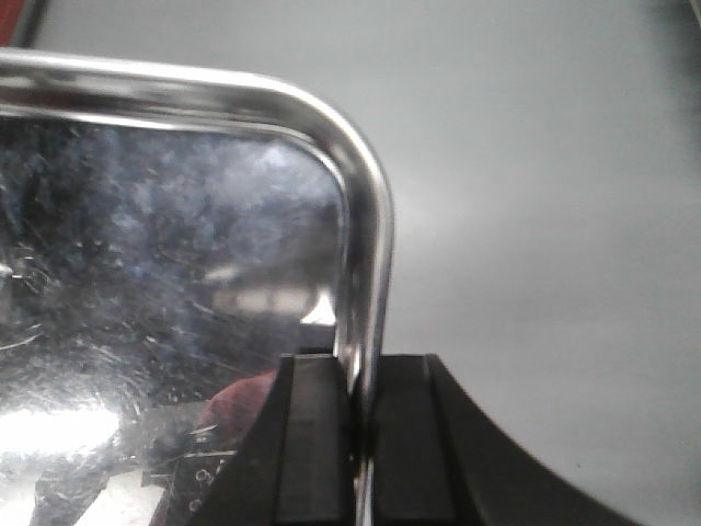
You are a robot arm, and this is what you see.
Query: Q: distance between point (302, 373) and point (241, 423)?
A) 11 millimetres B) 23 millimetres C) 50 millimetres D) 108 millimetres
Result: C)
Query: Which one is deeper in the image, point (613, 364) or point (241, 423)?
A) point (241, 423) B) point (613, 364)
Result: B)
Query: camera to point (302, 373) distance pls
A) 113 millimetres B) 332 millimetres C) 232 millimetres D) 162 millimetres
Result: A)
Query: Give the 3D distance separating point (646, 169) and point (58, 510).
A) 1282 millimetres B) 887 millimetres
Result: A)
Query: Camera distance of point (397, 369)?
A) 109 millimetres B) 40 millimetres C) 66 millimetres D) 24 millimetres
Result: A)
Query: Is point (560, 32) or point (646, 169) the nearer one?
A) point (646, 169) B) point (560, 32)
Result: A)
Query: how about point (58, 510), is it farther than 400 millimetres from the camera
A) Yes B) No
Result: B)
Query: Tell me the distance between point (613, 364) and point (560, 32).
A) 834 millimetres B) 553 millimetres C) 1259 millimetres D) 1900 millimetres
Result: A)
